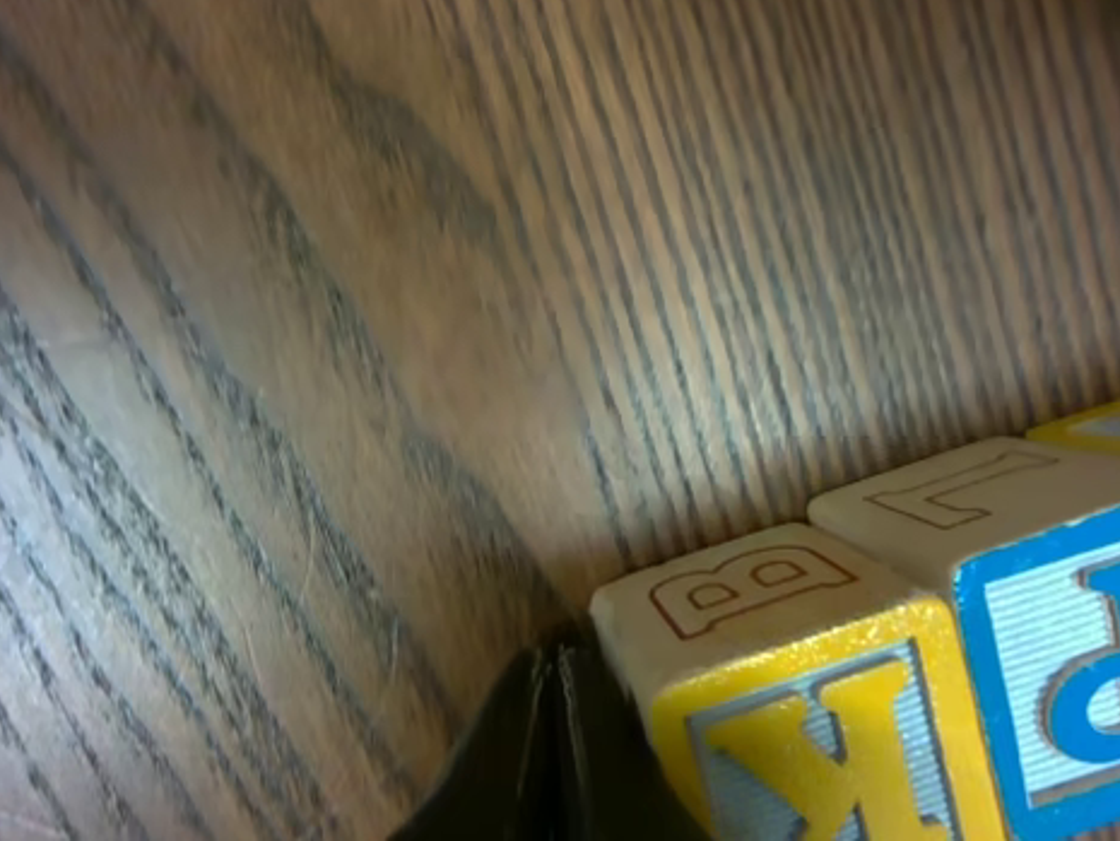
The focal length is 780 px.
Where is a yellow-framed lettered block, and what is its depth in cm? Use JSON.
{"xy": [784, 656], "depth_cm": 7.0}
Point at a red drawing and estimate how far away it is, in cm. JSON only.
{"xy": [774, 574], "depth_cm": 8.4}
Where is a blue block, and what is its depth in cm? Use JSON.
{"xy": [1104, 608], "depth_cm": 7.3}
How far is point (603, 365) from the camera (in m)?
0.097
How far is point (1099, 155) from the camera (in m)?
0.101
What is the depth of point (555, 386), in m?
0.097
